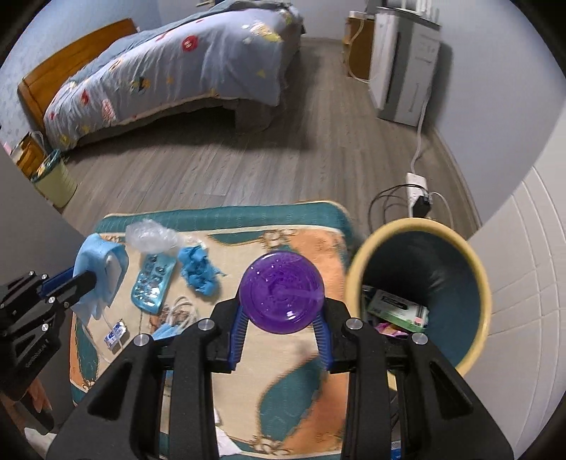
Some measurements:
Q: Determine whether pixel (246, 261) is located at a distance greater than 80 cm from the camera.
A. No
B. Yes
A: A
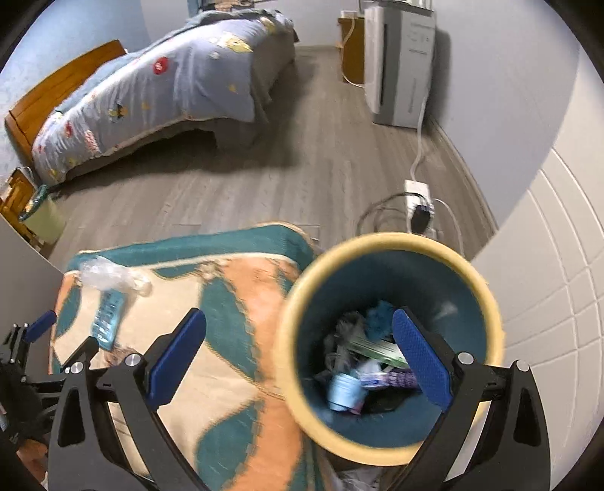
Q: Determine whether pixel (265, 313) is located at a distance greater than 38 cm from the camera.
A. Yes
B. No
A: B
